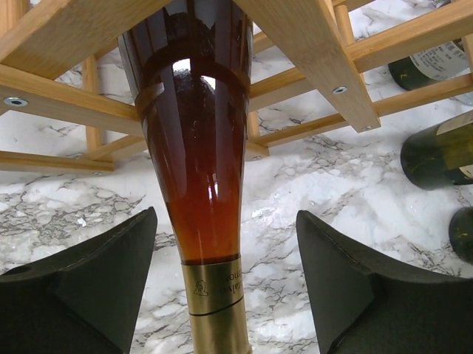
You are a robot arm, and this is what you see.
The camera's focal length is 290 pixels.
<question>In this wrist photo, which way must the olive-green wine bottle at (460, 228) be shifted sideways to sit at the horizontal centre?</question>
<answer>Left.</answer>
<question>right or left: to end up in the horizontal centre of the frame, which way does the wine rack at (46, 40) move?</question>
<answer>Right.</answer>
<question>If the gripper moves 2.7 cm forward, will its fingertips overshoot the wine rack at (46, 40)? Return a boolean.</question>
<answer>True</answer>
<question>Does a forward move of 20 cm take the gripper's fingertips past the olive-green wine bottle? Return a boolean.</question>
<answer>True</answer>
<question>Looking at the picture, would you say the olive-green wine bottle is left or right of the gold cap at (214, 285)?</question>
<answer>Right.</answer>
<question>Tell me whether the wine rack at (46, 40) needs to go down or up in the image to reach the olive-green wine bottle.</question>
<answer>Down.</answer>
